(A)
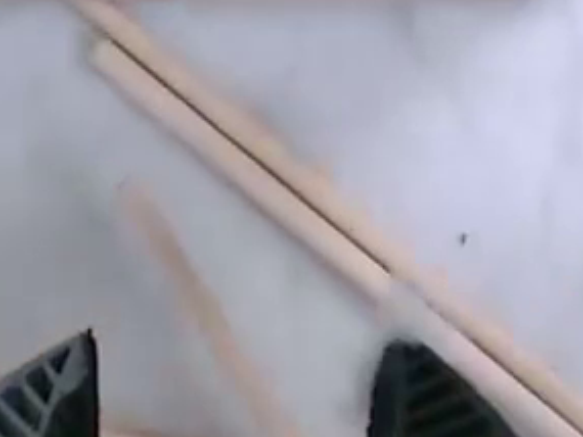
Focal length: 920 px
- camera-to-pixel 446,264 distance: 18.5 cm.
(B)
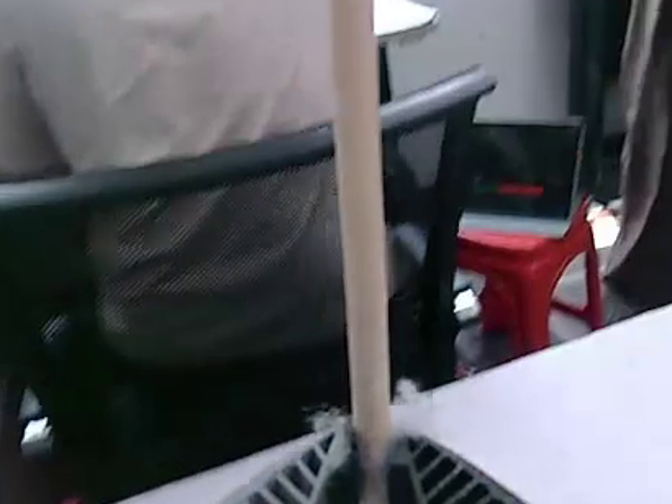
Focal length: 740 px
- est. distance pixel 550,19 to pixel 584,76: 20.5 cm.
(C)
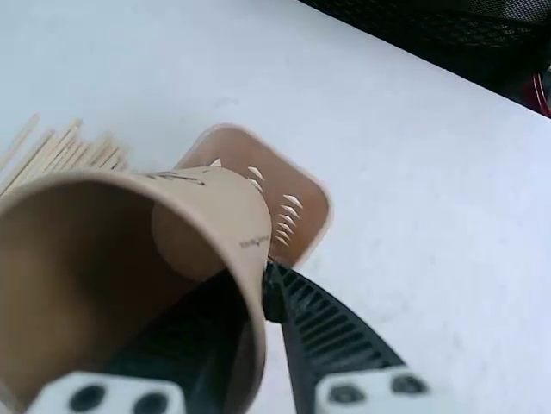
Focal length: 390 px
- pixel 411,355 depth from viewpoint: 31.7 cm.
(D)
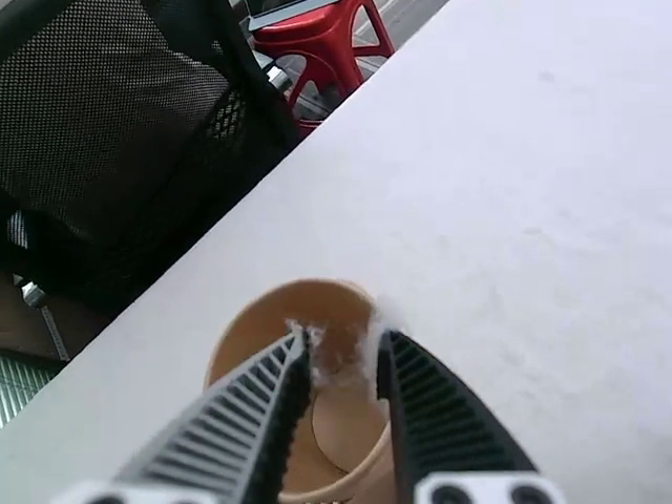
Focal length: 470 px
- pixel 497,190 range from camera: 38.3 cm.
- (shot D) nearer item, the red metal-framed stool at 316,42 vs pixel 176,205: Pixel 176,205.
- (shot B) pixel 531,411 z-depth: 55.1 cm.
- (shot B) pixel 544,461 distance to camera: 50.4 cm.
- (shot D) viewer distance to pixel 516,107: 41.6 cm.
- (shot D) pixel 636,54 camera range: 39.4 cm.
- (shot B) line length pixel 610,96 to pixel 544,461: 220.1 cm.
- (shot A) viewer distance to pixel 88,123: 17.5 cm.
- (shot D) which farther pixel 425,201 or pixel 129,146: Pixel 129,146.
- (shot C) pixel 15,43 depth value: 38.4 cm.
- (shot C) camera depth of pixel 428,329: 32.5 cm.
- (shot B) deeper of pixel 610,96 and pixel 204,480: Pixel 610,96.
